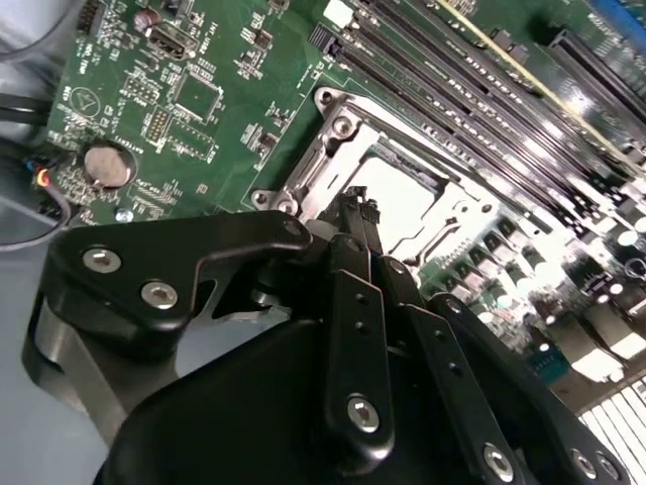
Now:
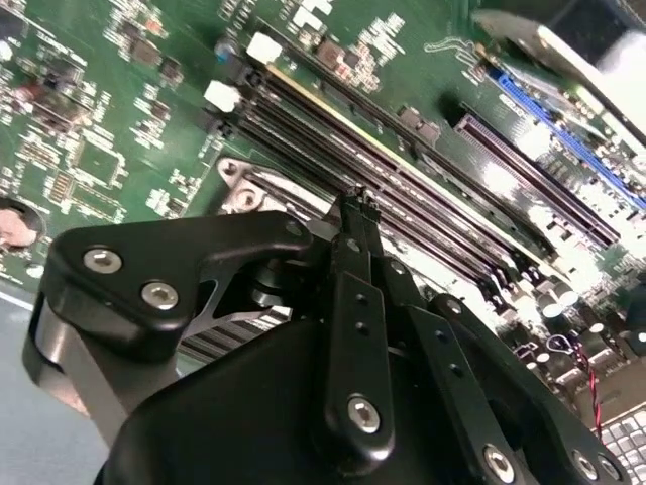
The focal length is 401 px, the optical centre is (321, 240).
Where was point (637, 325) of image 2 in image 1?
out of view
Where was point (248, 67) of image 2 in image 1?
out of view
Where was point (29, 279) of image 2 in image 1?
[117, 225]
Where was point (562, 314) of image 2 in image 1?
[633, 245]
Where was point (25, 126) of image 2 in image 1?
[131, 61]
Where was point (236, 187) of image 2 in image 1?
[331, 116]
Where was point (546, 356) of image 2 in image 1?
[619, 287]
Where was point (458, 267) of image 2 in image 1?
[538, 194]
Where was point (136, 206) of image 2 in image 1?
[229, 142]
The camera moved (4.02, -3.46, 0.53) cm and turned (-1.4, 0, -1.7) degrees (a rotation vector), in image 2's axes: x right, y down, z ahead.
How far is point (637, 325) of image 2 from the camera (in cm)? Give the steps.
In image 1: out of view, so can't triangulate
Estimated depth ≈ 19.7 cm
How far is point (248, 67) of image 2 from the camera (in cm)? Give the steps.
In image 1: out of view, so can't triangulate
Estimated depth ≈ 12.3 cm
